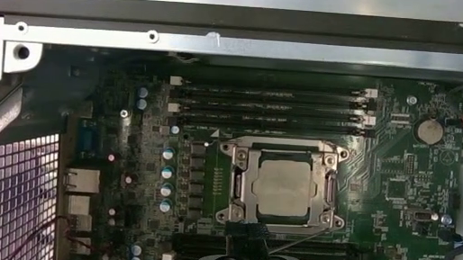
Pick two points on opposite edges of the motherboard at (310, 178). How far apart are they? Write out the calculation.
Real span ≈ 30.7 cm
Edge pixels: (67, 169), (456, 184)
Span in pixels = √((456 - 67)² + (184 - 169)²) = 389 px
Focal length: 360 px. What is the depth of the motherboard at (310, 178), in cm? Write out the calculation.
Depth = focal length × real span / span in pixels = 360 × 30.7 / 389 = 28.4 cm
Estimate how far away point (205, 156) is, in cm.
28.6
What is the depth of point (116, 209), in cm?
28.2
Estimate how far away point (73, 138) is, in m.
0.27
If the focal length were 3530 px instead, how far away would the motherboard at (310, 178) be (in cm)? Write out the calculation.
Depth = focal length × real span / span in pixels = 3530 × 30.7 / 389 = 278.6 cm
